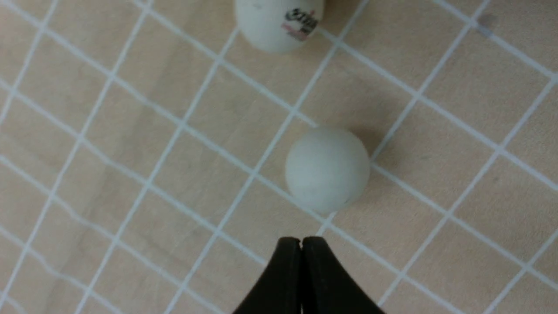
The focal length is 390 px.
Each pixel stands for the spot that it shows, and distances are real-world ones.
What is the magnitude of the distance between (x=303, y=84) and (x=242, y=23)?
47mm

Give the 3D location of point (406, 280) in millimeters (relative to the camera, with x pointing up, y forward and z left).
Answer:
(-62, 213, -64)

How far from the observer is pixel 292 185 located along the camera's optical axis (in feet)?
0.600

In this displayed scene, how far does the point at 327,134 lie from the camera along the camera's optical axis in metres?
0.180

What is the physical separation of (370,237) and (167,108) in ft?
0.427

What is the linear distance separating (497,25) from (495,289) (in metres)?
0.132

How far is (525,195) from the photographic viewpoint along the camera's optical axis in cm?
19.7

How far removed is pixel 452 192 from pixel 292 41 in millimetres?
110

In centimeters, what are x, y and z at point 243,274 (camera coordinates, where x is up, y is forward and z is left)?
(-6.3, 22.7, 2.5)

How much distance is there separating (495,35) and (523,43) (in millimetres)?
13

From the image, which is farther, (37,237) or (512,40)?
(37,237)

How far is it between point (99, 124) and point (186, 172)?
57 mm

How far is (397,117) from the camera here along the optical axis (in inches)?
7.85

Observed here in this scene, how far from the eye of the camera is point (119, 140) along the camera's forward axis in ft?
0.737

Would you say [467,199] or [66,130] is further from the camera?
[66,130]

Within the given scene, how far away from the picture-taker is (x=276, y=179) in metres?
0.214

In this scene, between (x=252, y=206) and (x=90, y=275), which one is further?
(x=90, y=275)

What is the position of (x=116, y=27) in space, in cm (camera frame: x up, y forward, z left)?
(7.4, 21.5, 9.2)

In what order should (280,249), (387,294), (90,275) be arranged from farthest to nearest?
(90,275) → (387,294) → (280,249)

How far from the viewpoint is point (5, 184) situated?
0.791 feet

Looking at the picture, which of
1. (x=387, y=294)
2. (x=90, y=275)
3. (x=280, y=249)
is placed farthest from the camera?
(x=90, y=275)

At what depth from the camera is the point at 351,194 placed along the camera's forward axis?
177 millimetres

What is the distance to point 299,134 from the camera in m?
0.209
